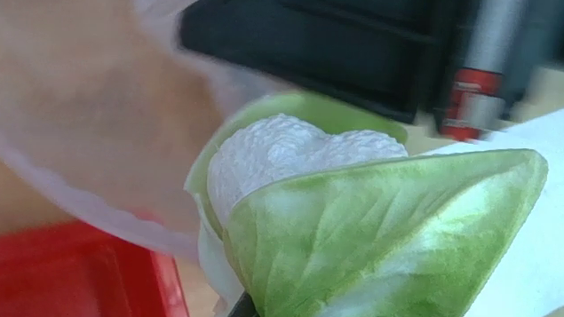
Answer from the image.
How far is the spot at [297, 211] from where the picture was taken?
Roughly 0.108 m from the viewpoint.
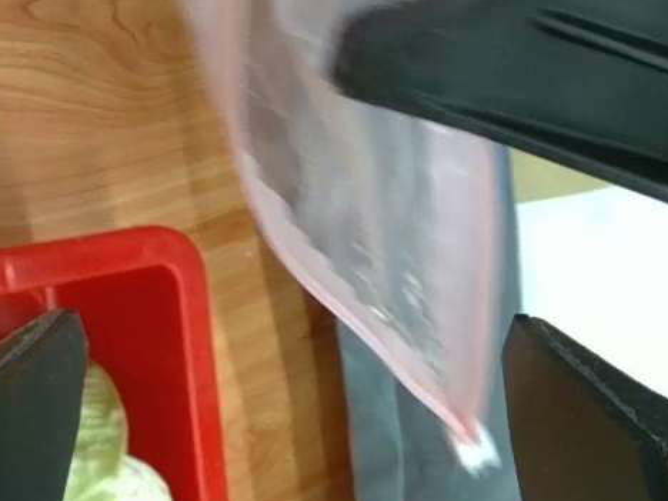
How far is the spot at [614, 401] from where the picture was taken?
Roughly 0.106 m from the viewpoint.
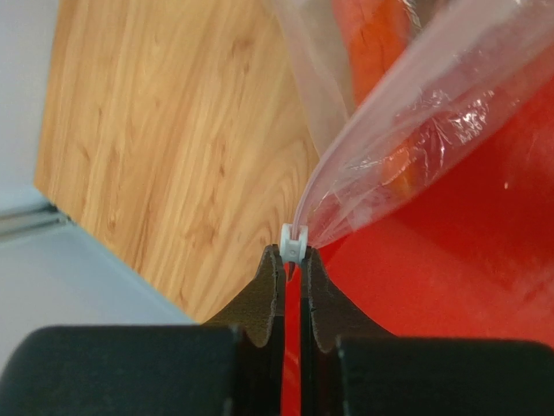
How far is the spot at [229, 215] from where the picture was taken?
Roughly 0.370 m from the viewpoint.
